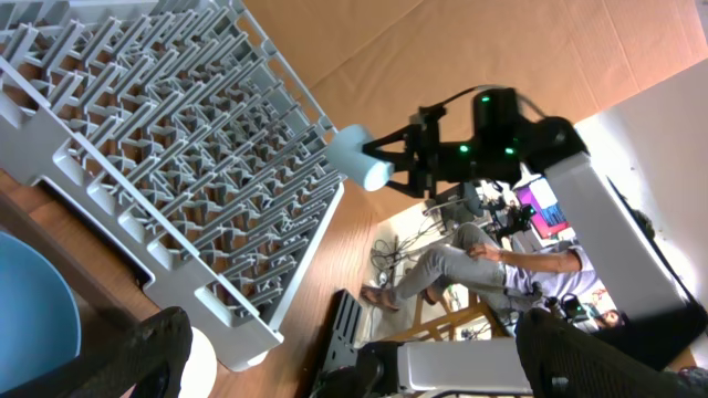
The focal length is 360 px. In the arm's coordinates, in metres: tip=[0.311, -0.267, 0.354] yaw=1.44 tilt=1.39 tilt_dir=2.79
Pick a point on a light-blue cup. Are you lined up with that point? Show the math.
Light-blue cup: at (40, 326)
Where the gripper would land if it went straight down: below the picture
Error right in the picture ≈ -0.013 m
Error up in the picture ≈ 0.102 m
Picture right, in the arm's axes = (cos(yaw), sin(yaw)) = (cos(1.44), sin(1.44)) = (0.130, 0.991)
Picture up, in the arm's axes = (-sin(yaw), cos(yaw)) = (-0.991, 0.130)
Move = error right × picture right + error up × picture up = -0.013 × (0.130, 0.991) + 0.102 × (-0.991, 0.130) = (-0.103, 0.000) m
Target = tip + move = (0.311, -0.267) + (-0.103, 0.000) = (0.208, -0.267) m
Distance to move = √((-0.103)² + 0.000²) = 0.103 m
Lined up (within 0.02 m)? 0.103 ≥ 0.02, so no
